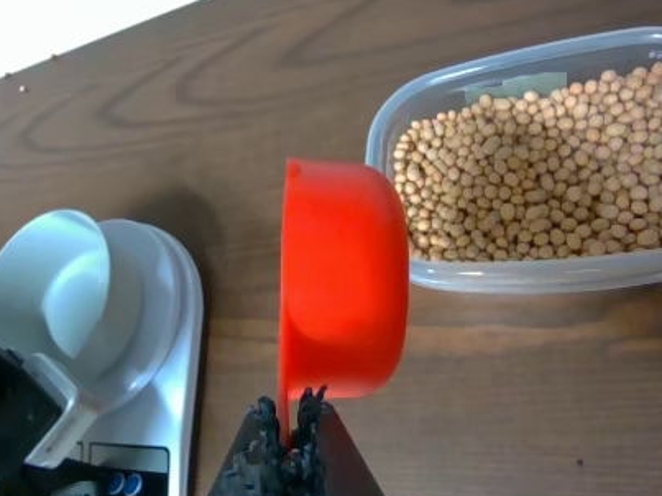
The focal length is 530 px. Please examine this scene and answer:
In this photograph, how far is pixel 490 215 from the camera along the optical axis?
0.878 ft

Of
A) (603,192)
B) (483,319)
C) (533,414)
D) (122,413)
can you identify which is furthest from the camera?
(122,413)

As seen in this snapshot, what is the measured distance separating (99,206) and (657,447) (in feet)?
1.393

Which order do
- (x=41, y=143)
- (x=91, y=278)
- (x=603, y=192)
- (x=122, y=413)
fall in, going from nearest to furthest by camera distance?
(x=603, y=192), (x=122, y=413), (x=91, y=278), (x=41, y=143)

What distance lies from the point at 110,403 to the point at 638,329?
304 millimetres

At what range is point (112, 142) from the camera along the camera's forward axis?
0.477m

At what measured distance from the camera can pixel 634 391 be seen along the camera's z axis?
268 mm

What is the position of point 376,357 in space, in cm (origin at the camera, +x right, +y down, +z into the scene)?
(0.8, 2.0, 9.7)

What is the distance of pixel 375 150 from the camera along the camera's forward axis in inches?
11.21

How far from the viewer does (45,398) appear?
0.770ft

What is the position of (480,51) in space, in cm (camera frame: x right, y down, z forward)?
(9.8, -13.1, 36.9)

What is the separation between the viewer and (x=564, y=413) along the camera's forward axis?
0.901 ft

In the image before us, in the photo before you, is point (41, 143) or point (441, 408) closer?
point (441, 408)

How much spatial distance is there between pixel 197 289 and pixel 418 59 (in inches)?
8.79

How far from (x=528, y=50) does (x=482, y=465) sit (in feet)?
0.684

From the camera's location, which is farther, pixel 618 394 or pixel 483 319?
pixel 483 319

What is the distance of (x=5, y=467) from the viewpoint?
8.98 inches

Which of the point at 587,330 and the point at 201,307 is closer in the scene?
the point at 587,330

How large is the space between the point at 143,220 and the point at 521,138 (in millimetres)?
292

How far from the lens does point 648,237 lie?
0.239m

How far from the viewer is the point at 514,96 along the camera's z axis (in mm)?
283

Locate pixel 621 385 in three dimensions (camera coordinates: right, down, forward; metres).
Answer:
(0.140, 0.067, 0.271)

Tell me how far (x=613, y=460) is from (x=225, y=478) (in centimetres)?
24.8
